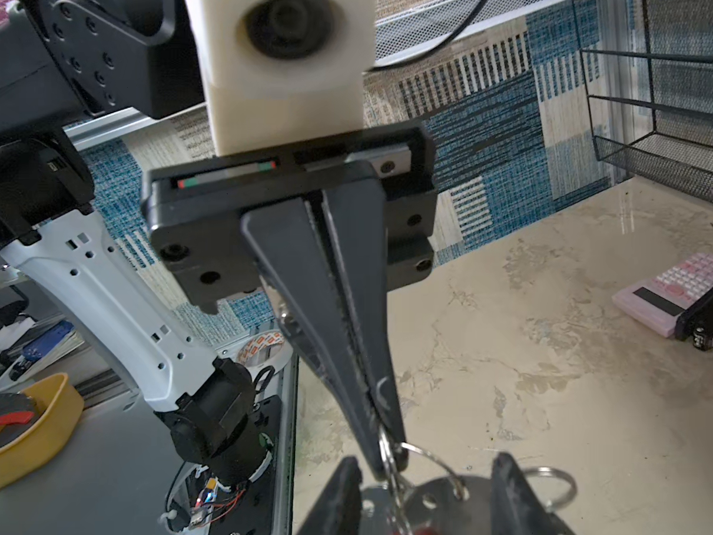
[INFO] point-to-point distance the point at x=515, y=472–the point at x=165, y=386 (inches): 16.8
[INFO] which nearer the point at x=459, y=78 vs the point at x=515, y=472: point at x=515, y=472
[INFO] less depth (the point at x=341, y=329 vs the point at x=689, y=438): point at x=341, y=329
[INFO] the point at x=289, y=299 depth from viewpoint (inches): 4.9
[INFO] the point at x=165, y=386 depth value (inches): 17.5
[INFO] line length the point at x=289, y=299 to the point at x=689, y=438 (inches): 16.0
